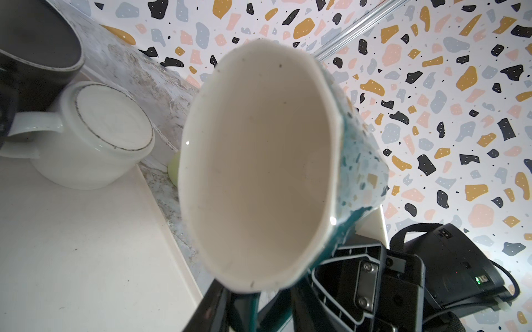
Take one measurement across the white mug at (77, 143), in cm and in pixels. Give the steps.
True size ≈ 10.4 cm
Edges: (58, 184), (106, 85)
Size in pixels = √((106 − 58)² + (184 − 85)²) = 110 px
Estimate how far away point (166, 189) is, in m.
0.302
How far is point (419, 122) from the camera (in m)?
0.554
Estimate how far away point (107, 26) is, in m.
0.348
